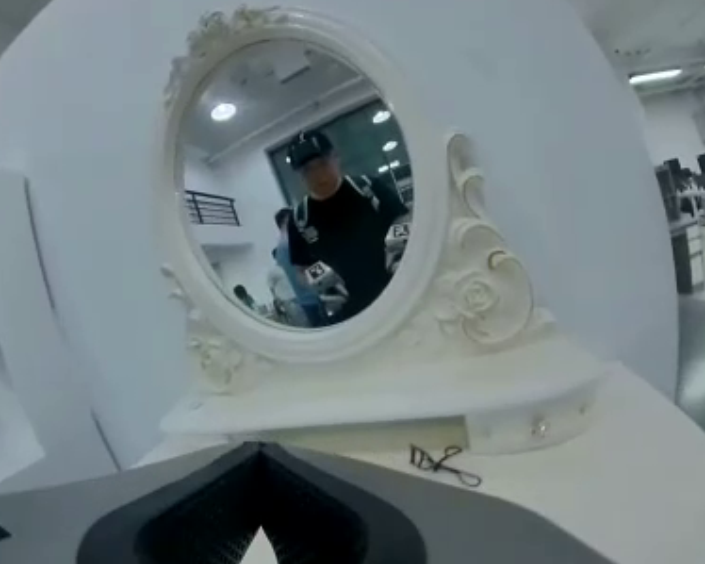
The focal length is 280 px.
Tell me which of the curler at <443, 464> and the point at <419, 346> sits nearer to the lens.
For the curler at <443, 464> versus the point at <419, 346>, closer to the camera is the curler at <443, 464>.

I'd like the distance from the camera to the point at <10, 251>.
The point at <10, 251> appears at a camera distance of 22.0 in.

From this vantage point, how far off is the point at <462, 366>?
Seen from the camera, the point at <462, 366> lies at a depth of 17.1 in.

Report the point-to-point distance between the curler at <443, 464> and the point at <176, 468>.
A straight line from the curler at <443, 464> to the point at <176, 468> would be 14.7 in long.

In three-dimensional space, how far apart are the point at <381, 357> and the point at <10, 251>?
Between the point at <381, 357> and the point at <10, 251>, the distance is 51.8 in.

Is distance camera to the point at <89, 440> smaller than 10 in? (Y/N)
N

